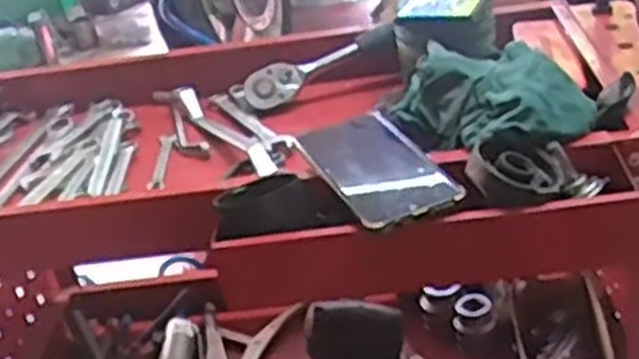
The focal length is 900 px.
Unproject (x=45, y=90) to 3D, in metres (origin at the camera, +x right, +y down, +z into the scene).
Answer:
(-0.304, -0.099, 1.018)

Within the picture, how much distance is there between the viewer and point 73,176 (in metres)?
0.844

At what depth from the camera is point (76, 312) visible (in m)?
1.105

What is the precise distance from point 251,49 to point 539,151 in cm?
45.0

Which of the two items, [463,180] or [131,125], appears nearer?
[463,180]

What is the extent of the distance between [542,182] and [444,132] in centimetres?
10.9

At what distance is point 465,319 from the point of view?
3.191 ft

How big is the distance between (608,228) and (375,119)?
0.693 ft

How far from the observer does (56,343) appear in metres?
1.097

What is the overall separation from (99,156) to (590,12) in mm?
506

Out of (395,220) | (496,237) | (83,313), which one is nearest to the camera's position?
(395,220)

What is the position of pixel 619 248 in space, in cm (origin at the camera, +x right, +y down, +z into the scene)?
(24.6, 5.7, 72.3)

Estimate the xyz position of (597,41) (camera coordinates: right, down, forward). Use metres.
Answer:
(0.279, -0.138, 0.881)

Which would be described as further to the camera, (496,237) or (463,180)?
(496,237)

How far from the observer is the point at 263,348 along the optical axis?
3.424ft

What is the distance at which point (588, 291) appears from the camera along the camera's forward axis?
94.8 centimetres

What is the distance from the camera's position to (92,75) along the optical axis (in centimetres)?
103.2

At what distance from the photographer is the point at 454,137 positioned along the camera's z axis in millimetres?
705

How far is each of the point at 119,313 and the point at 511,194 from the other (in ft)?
2.198

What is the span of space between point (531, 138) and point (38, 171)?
48.6cm

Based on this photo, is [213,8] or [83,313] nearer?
[83,313]

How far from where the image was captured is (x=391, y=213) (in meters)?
0.601

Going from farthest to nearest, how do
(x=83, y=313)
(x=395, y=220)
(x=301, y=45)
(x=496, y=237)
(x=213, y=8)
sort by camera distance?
(x=213, y=8)
(x=83, y=313)
(x=301, y=45)
(x=496, y=237)
(x=395, y=220)
